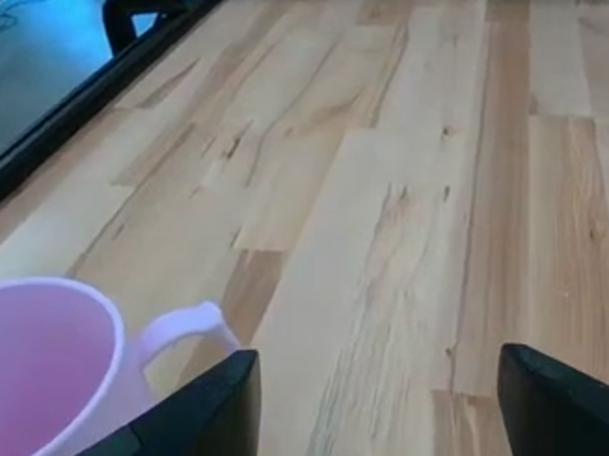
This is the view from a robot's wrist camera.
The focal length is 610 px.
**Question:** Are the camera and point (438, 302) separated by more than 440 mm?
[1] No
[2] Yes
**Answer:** 1

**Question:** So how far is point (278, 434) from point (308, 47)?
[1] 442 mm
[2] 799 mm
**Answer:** 1

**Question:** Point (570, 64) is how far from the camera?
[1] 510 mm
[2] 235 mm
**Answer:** 1

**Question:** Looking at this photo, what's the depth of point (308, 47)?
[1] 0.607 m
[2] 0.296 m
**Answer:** 1

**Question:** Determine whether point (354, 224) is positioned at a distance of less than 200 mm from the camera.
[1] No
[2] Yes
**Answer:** 1

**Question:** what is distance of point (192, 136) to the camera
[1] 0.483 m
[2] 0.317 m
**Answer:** 1

